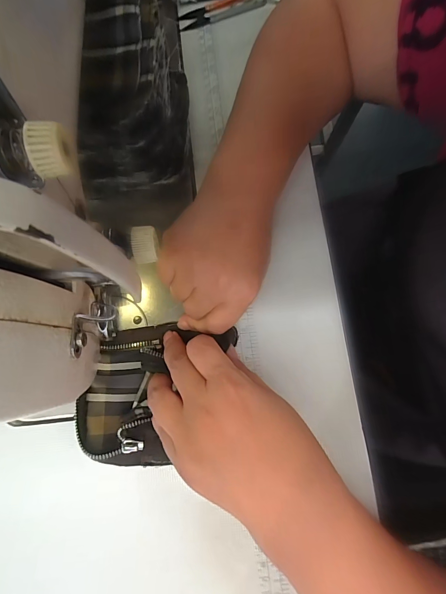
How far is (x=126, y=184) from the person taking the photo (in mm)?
285

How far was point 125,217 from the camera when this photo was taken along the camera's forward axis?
334 millimetres

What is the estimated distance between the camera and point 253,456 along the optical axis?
0.19 metres

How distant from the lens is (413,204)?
265mm

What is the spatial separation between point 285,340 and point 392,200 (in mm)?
250

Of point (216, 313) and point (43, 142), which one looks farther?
point (216, 313)

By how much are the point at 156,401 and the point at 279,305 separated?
5.41 inches

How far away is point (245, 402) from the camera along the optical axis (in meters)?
0.20

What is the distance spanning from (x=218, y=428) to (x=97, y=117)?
21.9cm

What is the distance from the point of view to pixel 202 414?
0.20 metres

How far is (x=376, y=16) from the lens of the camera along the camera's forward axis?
0.24m

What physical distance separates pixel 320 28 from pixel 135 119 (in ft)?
0.55

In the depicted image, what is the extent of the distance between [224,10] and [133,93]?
0.21 m

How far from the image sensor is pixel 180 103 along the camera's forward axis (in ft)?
0.95

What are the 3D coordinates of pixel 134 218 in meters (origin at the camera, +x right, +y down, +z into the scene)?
(-0.094, -0.083, 0.338)

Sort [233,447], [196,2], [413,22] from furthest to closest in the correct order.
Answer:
1. [196,2]
2. [413,22]
3. [233,447]

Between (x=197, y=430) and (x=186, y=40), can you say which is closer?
(x=197, y=430)

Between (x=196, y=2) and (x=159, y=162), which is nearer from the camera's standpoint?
(x=159, y=162)

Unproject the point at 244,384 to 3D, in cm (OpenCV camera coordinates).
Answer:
(1.4, 5.7, 21.1)

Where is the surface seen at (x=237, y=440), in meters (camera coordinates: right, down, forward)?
(0.008, 0.085, 0.193)

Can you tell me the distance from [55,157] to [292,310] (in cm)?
24.2

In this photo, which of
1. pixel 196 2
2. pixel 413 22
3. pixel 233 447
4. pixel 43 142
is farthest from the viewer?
pixel 196 2

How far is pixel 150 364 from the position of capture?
0.836 feet
